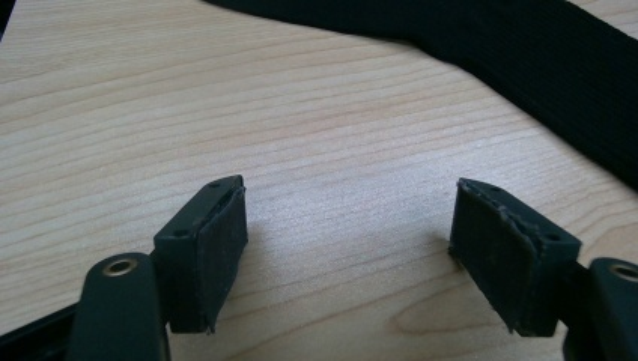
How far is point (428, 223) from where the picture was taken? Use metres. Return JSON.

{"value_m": 0.109}

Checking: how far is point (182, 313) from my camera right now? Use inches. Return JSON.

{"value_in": 2.6}

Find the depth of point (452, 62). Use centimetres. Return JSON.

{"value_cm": 14.6}

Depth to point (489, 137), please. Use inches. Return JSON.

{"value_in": 5.0}

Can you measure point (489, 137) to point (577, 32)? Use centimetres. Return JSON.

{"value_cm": 8.0}

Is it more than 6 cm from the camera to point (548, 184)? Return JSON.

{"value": true}

